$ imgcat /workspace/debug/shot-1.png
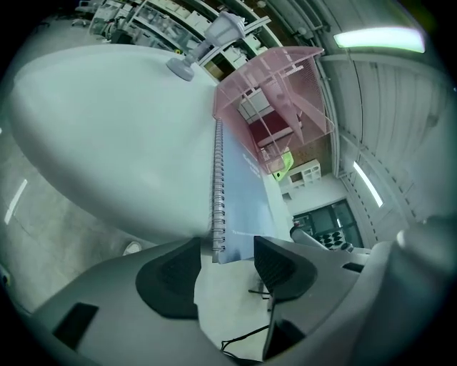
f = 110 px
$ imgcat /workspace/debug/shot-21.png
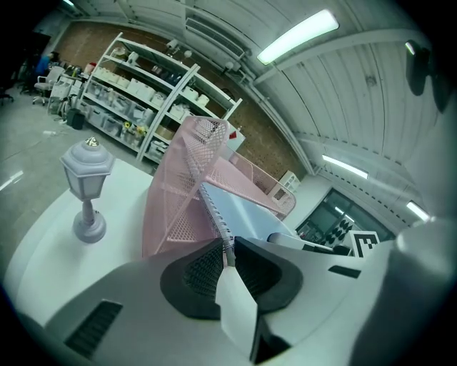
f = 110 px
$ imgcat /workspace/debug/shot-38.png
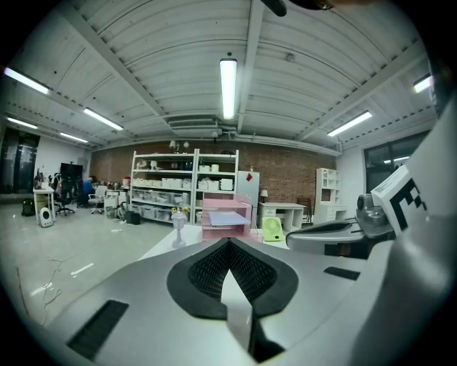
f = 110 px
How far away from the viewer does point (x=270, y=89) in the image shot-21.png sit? Point (x=270, y=89) in the image shot-21.png sits about 190.0 cm away.
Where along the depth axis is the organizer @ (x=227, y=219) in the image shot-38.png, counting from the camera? 54.0 cm, roughly.
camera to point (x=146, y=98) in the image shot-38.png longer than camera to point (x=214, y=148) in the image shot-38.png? No.
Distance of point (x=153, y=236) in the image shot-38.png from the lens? I'd say 188.7 cm.
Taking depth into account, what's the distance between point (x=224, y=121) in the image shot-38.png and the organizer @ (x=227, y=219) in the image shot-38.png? I'd say 284.0 cm.
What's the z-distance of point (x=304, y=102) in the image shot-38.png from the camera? I'd say 157.6 cm.
